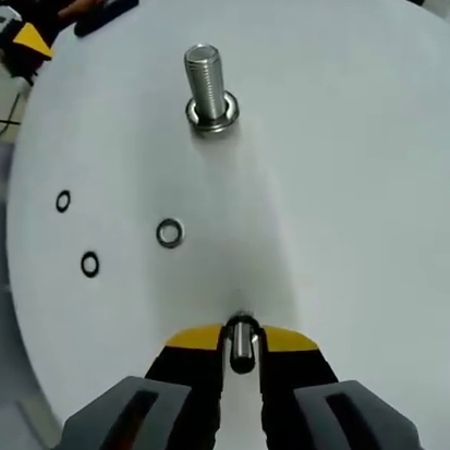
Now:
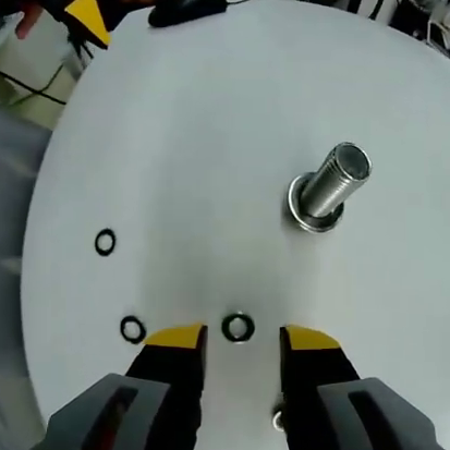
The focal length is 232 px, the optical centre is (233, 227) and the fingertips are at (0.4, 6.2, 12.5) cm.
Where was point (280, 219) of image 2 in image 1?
[191, 138]
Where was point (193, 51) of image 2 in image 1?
[116, 44]
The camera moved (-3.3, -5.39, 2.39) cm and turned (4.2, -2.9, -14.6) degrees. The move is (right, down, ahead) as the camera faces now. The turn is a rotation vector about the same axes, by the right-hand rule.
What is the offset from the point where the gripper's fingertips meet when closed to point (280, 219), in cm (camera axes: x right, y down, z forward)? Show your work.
Match in image 1: (191, 138)
Lens distortion: too large to triangulate
Depth by eye ≈ 14.1 cm
Right of the camera = (x - centre x) * depth / focal length = (280 - 233) * 14.1 / 232 = 2.9 cm
Down from the camera = (y - centre y) * depth / focal length = (219 - 227) * 14.1 / 232 = -0.5 cm
From the fingertips = (right, down, depth) - fingertips = (2.9, -0.5, 14.1) - (0.4, 6.2, 12.5) = (2.5, -6.7, 1.6) cm
Would closing now pinch that exact spot? no
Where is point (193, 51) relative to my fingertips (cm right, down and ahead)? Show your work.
Match in image 1: (116, 44)
Lens distortion: too large to triangulate
Depth by eye ≈ 18.5 cm
Right of the camera ≈ -4.1 cm
Down from the camera ≈ -18.0 cm
From the fingertips = (right, down, depth) - fingertips = (-4.1, -18.0, 18.5) - (0.4, 6.2, 12.5) = (-4.5, -24.2, 6.0) cm
Would closing now pinch that exact spot? no
